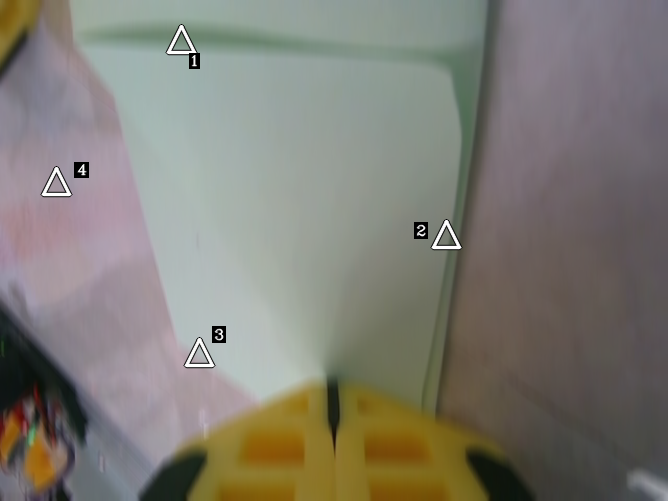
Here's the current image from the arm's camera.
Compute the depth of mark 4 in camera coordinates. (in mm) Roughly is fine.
159 millimetres

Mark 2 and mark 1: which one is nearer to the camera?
Mark 2

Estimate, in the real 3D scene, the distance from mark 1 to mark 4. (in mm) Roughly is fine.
111 millimetres

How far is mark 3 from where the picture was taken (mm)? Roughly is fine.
135 millimetres

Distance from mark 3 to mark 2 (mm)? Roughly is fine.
102 millimetres

